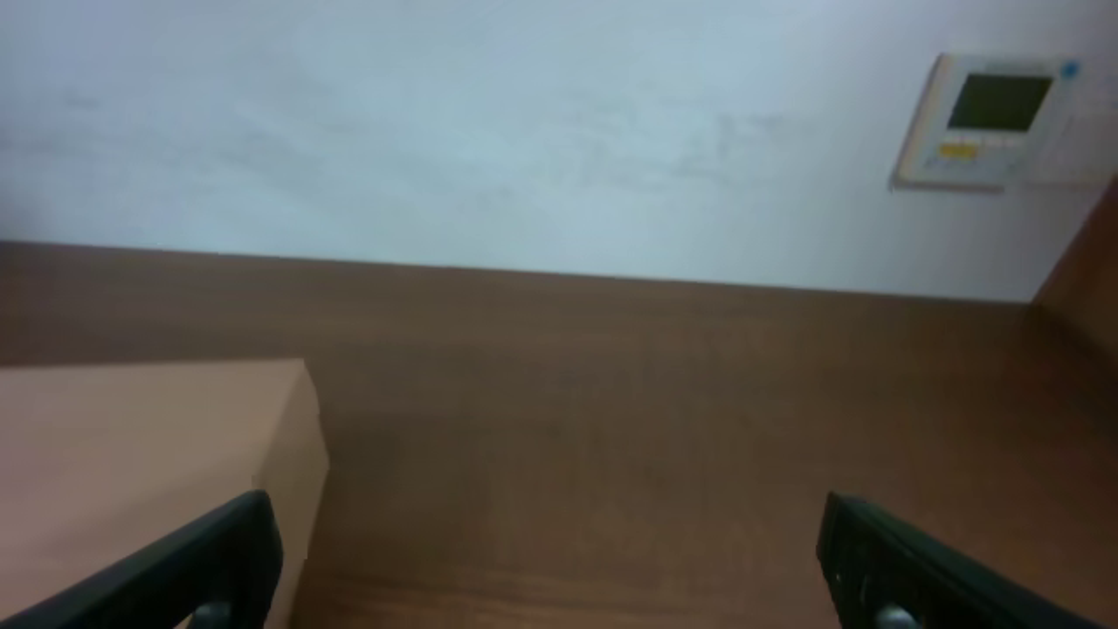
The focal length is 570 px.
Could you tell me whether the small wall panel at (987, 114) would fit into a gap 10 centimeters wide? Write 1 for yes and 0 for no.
0
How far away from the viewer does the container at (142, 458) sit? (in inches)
It's roughly 11.0 inches from the lens.
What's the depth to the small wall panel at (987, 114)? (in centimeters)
Roughly 55.5 centimeters from the viewpoint.
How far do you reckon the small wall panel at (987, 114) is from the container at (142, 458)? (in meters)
Around 0.742 meters.
